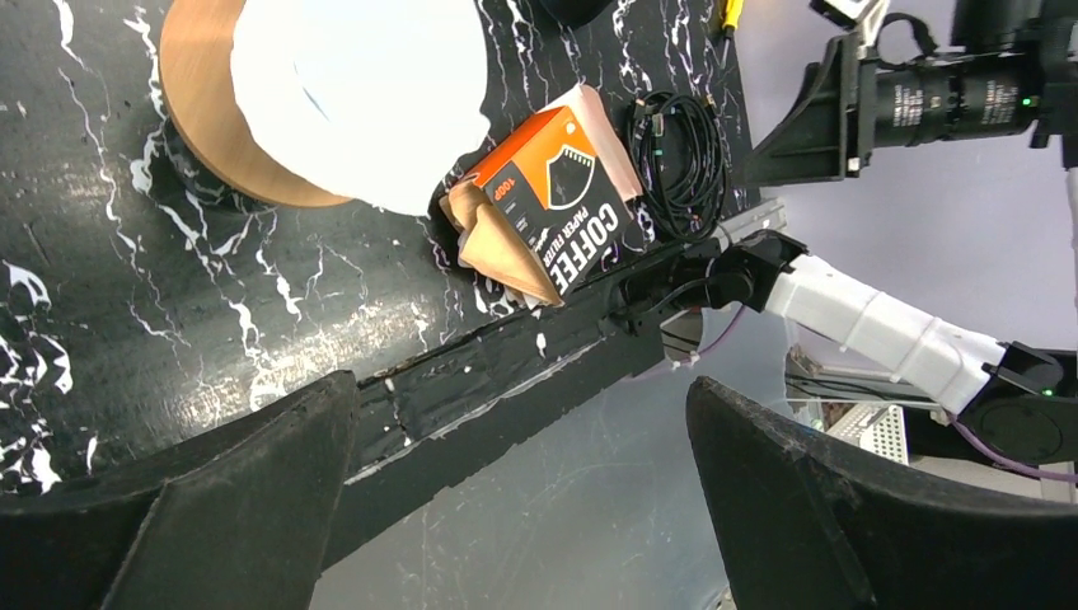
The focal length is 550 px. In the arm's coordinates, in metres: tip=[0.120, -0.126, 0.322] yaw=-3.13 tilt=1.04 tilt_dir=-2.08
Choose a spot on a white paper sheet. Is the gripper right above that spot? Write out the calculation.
White paper sheet: pixel (357, 70)
Going straight down, the gripper lands at: (240, 325)
Error right in the picture ≈ 0.012 m
Error up in the picture ≈ 0.127 m
Picture right, in the arm's axes = (cos(yaw), sin(yaw)) = (cos(-3.13), sin(-3.13)) = (-1.000, -0.012)
Picture up, in the arm's axes = (-sin(yaw), cos(yaw)) = (0.012, -1.000)
Move = error right × picture right + error up × picture up = 0.012 × (-1.000, -0.012) + 0.127 × (0.012, -1.000) = (-0.010, -0.127) m
Goal = tip + move = (0.120, -0.126) + (-0.010, -0.127) = (0.110, -0.253) m
Distance to move = √((-0.010)² + (-0.127)²) = 0.127 m
Lined up (within 0.02 m)? 0.127 ≥ 0.02, so no
